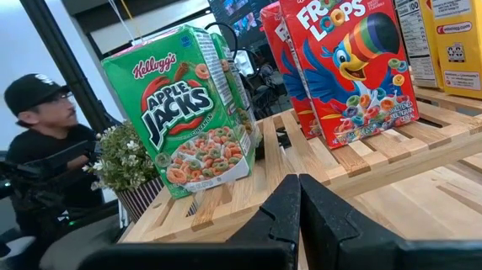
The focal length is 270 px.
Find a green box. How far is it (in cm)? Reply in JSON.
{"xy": [165, 75], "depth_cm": 20.1}
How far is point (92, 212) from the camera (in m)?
0.799
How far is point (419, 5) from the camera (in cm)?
23.6
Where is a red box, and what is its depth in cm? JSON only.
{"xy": [340, 17], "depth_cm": 19.0}
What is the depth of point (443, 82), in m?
0.242
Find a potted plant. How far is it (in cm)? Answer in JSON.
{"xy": [124, 170], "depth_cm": 49.9}
